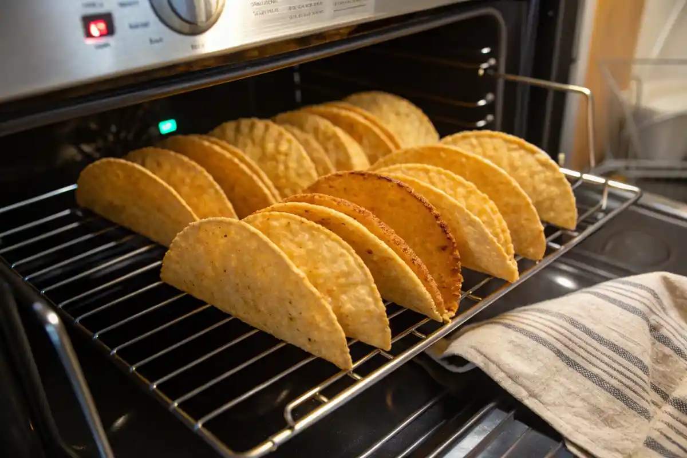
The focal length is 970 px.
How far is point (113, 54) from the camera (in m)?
0.527
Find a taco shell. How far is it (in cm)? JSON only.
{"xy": [252, 285], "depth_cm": 58.2}
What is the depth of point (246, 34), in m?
0.574
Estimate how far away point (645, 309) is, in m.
0.663
